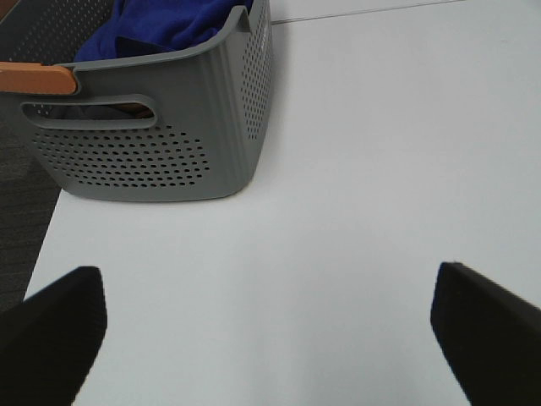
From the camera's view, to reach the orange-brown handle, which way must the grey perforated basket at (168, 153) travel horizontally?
left
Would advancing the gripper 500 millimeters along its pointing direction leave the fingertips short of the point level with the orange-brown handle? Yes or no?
no
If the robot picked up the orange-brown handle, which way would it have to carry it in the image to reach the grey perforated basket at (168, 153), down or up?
down
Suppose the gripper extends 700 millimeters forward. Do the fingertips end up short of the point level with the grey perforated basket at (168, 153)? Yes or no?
no
